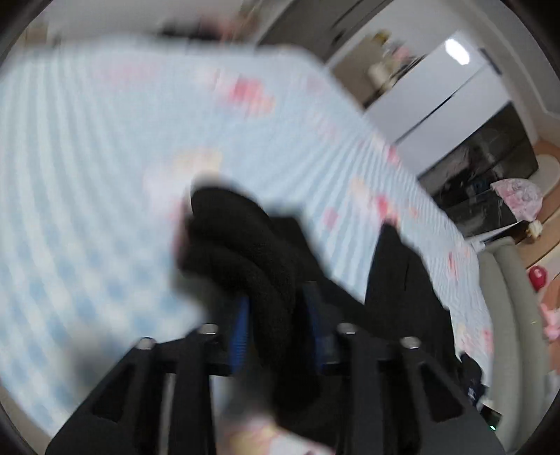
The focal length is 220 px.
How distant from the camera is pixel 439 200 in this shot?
1705 mm

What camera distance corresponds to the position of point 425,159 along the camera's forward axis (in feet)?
5.150

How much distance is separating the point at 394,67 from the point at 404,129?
24.69 inches

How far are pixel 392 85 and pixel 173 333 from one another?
7.165 feet

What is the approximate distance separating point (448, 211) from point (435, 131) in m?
0.826

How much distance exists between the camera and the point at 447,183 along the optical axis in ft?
5.185

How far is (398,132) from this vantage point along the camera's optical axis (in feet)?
5.165

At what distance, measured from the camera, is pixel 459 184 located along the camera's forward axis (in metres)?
1.510

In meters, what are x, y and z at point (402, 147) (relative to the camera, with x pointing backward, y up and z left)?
(-1.627, 0.793, -1.165)

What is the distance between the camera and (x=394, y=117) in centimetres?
151.4

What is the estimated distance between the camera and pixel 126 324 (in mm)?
166

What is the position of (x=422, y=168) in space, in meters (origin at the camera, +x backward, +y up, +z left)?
(-1.630, 0.620, -1.382)

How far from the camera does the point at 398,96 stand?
54.93 inches

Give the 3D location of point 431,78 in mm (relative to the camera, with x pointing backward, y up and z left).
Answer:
(-1135, 1352, -1351)

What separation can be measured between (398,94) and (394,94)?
0.037m

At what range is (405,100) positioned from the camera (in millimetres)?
1379
